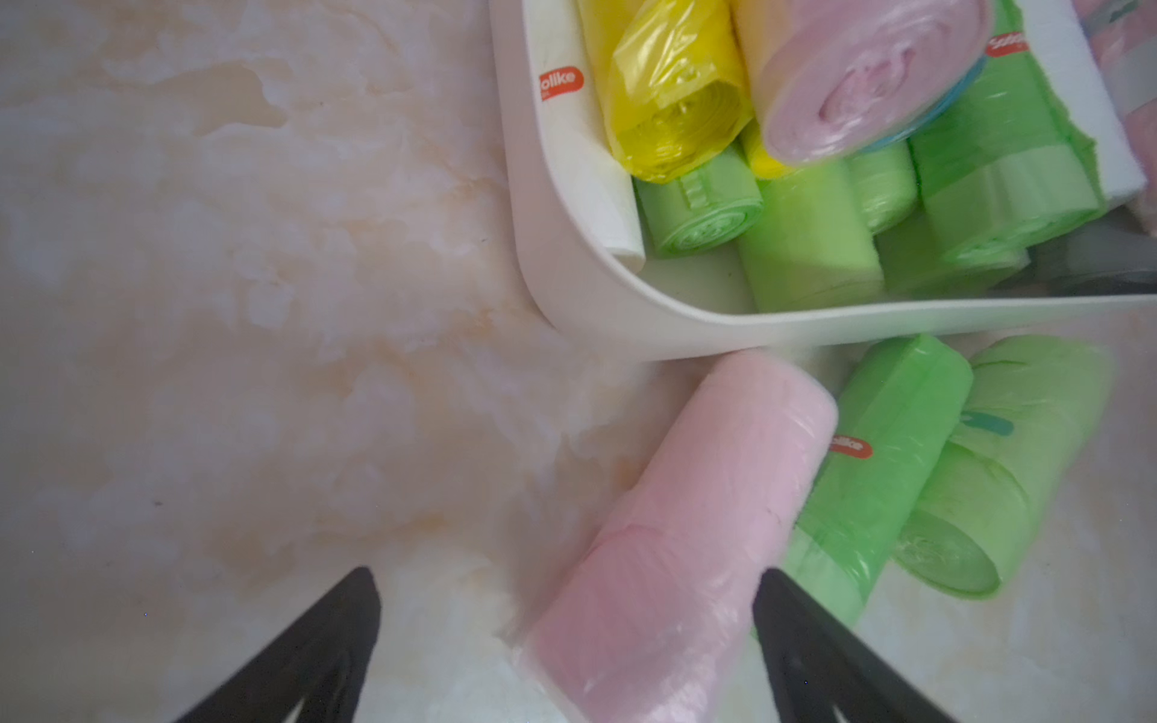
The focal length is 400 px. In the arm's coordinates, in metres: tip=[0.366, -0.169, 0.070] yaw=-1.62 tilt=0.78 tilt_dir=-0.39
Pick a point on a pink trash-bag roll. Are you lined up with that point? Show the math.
Pink trash-bag roll: at (640, 631)
Spot straight below the gripper: (515, 546)
Offset right in the image ~ 0.028 m
Offset up in the image ~ -0.016 m
Image right, in the arm's axes = (cos(yaw), sin(yaw)) = (cos(-1.62), sin(-1.62)) = (-0.049, -0.999)
Image up, in the arm's axes = (-sin(yaw), cos(yaw)) = (0.999, -0.049)
Move = offset right * image right + offset up * image up = 0.028 * (-0.049, -0.999) + (-0.016) * (0.999, -0.049) = (-0.017, -0.027) m
Target = tip + move = (0.366, -0.169) + (-0.017, -0.027) = (0.349, -0.196) m
Length of the move = sqrt((-0.017)**2 + (-0.027)**2) = 0.032 m
Lined up (within 0.02 m)? 0.032 >= 0.02, so no
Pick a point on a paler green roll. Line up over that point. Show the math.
Paler green roll: at (1042, 380)
Spot straight below the gripper: (515, 546)
Offset right in the image ~ 0.234 m
Offset up in the image ~ 0.062 m
Image right, in the arm's axes = (cos(yaw), sin(yaw)) = (cos(-1.62), sin(-1.62)) = (-0.049, -0.999)
Image up, in the arm's axes = (-sin(yaw), cos(yaw)) = (0.999, -0.049)
Move = offset right * image right + offset up * image up = 0.234 * (-0.049, -0.999) + 0.062 * (0.999, -0.049) = (0.050, -0.237) m
Target = tip + move = (0.366, -0.169) + (0.050, -0.237) = (0.416, -0.406) m
Length of the move = sqrt(0.050**2 + (-0.237)**2) = 0.242 m
Lined up already (within 0.02 m)? 0.242 >= 0.02, so no
